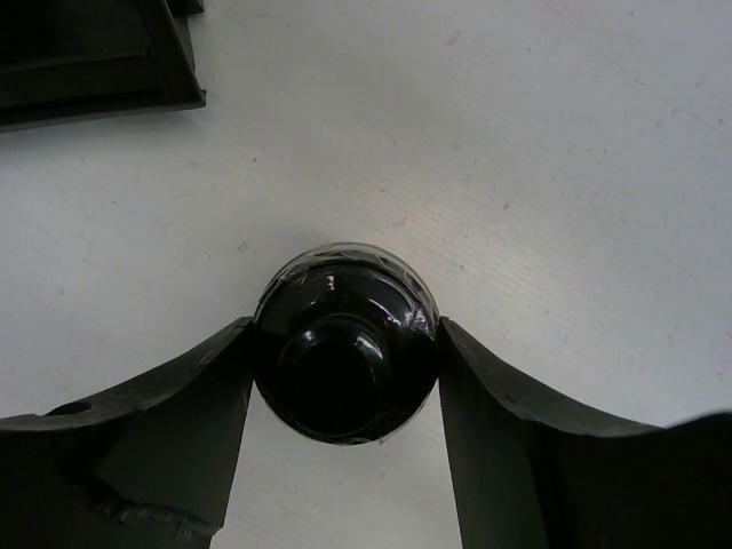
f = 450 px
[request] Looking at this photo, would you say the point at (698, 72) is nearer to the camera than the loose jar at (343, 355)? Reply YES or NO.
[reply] NO.
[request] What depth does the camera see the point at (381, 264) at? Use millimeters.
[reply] Relative to the camera, the point at (381, 264) sits at a depth of 130 millimeters.
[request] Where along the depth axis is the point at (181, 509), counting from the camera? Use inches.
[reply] The point at (181, 509) sits 3.5 inches from the camera.
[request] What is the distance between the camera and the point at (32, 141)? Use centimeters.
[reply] From the viewpoint of this photo, the point at (32, 141) is 22.4 centimeters away.
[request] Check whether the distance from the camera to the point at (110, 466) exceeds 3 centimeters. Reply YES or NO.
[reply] YES.
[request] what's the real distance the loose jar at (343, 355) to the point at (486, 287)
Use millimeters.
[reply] The Euclidean distance from the loose jar at (343, 355) to the point at (486, 287) measures 140 millimeters.
